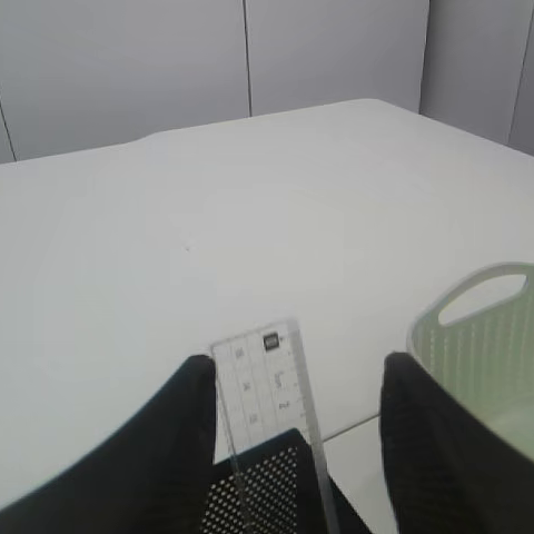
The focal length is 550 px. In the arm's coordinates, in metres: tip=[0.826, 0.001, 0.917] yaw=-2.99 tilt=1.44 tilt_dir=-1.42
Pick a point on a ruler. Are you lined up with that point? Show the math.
Ruler: pixel (264, 403)
Going straight down, the gripper lands: below the picture
Offset right in the picture ≈ -0.010 m
Offset up in the picture ≈ 0.035 m
Picture right, in the arm's axes = (cos(yaw), sin(yaw)) = (cos(-2.99), sin(-2.99)) = (-0.989, -0.151)
Picture up, in the arm's axes = (-sin(yaw), cos(yaw)) = (0.151, -0.989)
Move = offset right × picture right + offset up × picture up = -0.010 × (-0.989, -0.151) + 0.035 × (0.151, -0.989) = (0.015, -0.033) m
Goal = tip + move = (0.826, 0.001) + (0.015, -0.033) = (0.841, -0.032) m
Length of the move = √(0.015² + (-0.033)²) = 0.036 m
Lined up (within 0.02 m)? 0.036 ≥ 0.02, so no
